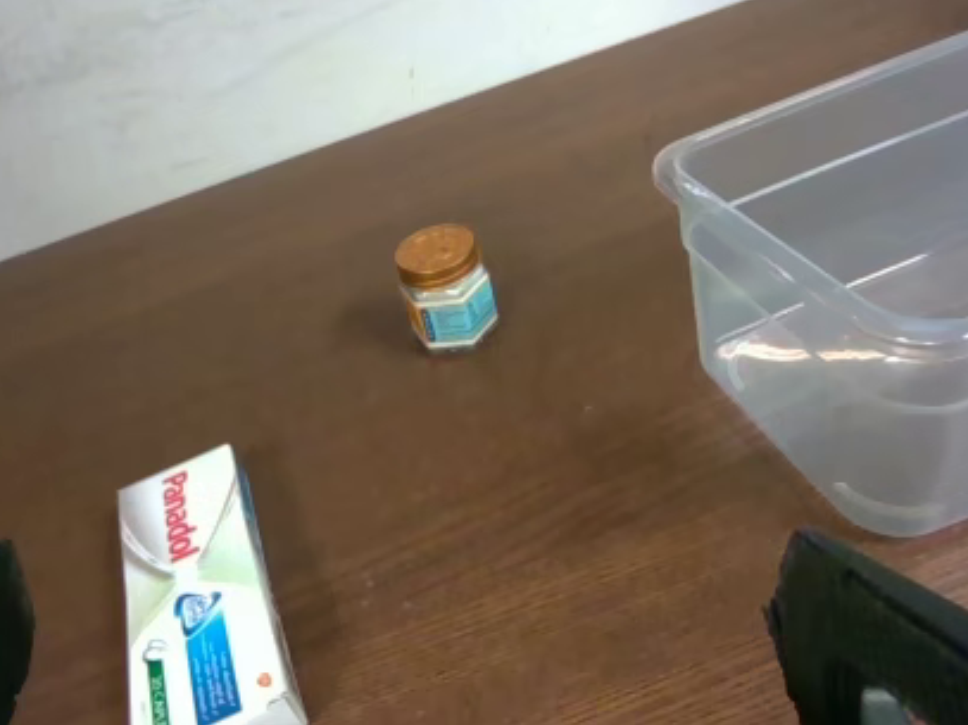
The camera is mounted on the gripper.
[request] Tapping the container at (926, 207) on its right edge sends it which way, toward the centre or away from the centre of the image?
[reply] Toward the centre
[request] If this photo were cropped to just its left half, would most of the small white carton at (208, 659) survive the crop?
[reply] Yes
